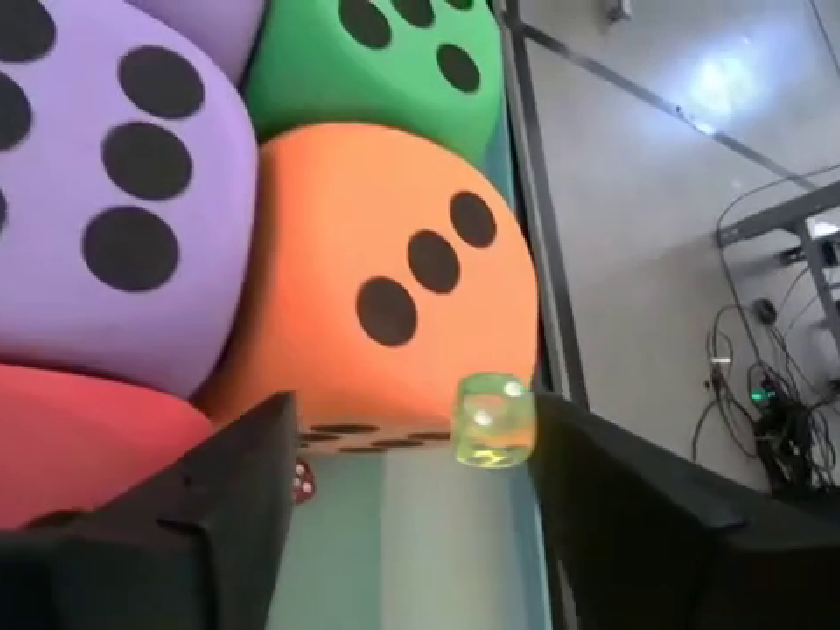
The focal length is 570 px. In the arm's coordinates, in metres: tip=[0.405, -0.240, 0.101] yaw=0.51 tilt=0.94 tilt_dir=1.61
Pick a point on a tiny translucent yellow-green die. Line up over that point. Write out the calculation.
Tiny translucent yellow-green die: pixel (496, 426)
Going straight down, the gripper lands at: (412, 416)
Error right in the picture ≈ 0.004 m
Error up in the picture ≈ -0.005 m
Picture right, in the arm's axes = (cos(yaw), sin(yaw)) = (cos(0.51), sin(0.51)) = (0.873, 0.488)
Picture up, in the arm's axes = (-sin(yaw), cos(yaw)) = (-0.488, 0.873)
Move = error right · picture right + error up · picture up = 0.004 · (0.873, 0.488) + (-0.005) · (-0.488, 0.873) = (0.006, -0.002) m
New position = tip + move = (0.405, -0.240) + (0.006, -0.002) = (0.411, -0.242) m
Length of the move = √(0.006² + (-0.002)²) = 0.006 m
Lined up already (within 0.02 m)? 0.006 < 0.02, so yes
